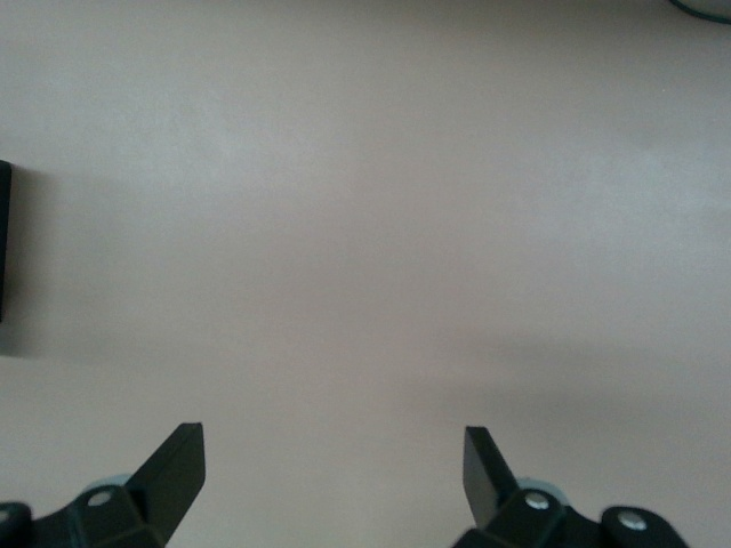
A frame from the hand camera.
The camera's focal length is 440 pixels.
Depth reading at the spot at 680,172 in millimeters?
553

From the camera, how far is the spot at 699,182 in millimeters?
554

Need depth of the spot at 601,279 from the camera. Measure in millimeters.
570

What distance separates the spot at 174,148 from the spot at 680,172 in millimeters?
643

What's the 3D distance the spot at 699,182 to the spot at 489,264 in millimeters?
283

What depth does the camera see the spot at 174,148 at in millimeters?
561

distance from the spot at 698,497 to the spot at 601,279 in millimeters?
335

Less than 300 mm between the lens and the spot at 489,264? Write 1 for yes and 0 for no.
0

